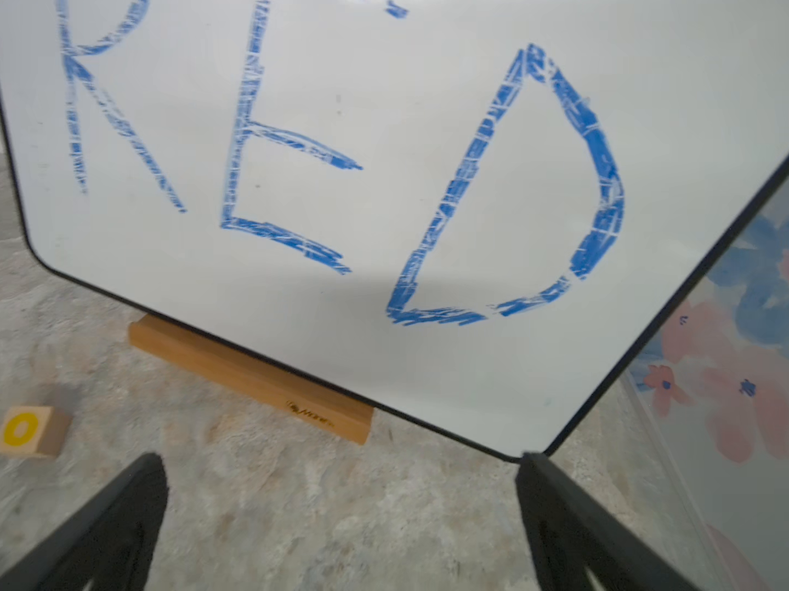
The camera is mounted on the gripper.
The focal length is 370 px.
Considering only the image's vertical axis, the way the wooden block seen at (333, 411) lies from the white board seen at (252, 103) is down.
to line up with the gripper, the white board seen at (252, 103) should go in the frame to the right.
Side of the gripper the wooden block seen at (333, 411) is on (as seen in the image): left
